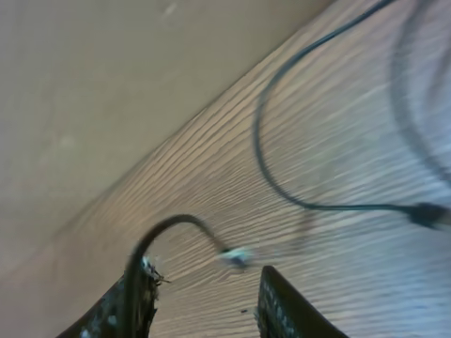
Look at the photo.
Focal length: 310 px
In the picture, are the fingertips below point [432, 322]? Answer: No.
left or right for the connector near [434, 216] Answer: The connector near [434, 216]? right.
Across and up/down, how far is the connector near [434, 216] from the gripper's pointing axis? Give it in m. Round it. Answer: It's 0.14 m right and 0.04 m down.
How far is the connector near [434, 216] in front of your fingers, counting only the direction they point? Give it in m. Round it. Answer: Looks like 0.09 m.
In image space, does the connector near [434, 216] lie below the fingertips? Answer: No.
